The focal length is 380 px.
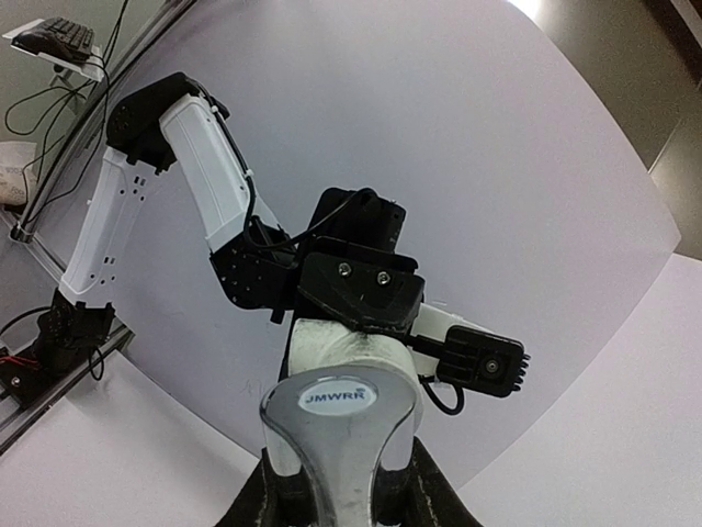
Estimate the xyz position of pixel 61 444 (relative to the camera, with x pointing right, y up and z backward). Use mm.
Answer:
(-370, -237, -363)

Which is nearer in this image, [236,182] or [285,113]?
[236,182]

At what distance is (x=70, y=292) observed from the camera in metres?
0.38

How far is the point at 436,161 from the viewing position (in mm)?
586

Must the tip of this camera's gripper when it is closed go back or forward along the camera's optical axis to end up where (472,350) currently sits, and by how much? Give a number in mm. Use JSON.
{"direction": "forward", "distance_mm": 118}

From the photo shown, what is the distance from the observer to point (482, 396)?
26.81 inches

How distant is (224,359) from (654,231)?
0.93m

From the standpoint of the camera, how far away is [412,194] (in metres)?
0.60

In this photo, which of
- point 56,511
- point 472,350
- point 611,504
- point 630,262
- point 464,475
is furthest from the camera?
point 464,475

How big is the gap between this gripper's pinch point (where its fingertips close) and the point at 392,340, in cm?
5.9

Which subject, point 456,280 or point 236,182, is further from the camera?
point 456,280

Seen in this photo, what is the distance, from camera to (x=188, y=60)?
1.750ft

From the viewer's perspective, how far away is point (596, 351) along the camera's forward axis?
2.228 ft

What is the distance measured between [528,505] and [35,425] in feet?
2.69

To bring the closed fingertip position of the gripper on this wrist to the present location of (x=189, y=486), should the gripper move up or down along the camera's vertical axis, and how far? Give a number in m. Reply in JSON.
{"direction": "down", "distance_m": 0.290}

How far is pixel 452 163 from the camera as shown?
587 mm

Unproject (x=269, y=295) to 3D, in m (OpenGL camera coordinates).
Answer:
(-0.058, -0.025, -0.294)

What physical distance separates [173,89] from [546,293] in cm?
68.1

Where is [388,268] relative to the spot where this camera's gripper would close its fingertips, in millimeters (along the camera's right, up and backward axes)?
(25, 49, -129)

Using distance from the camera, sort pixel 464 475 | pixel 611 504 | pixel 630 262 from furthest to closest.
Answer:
pixel 464 475, pixel 630 262, pixel 611 504

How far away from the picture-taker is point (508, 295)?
63.9cm

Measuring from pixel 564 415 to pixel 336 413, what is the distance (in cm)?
79.5

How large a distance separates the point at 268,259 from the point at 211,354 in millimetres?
419

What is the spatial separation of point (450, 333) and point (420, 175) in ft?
1.38

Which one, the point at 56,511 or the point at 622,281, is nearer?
the point at 56,511

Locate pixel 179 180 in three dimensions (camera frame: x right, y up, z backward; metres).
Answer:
(-0.271, 0.138, -0.576)

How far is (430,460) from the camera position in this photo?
0.08 meters
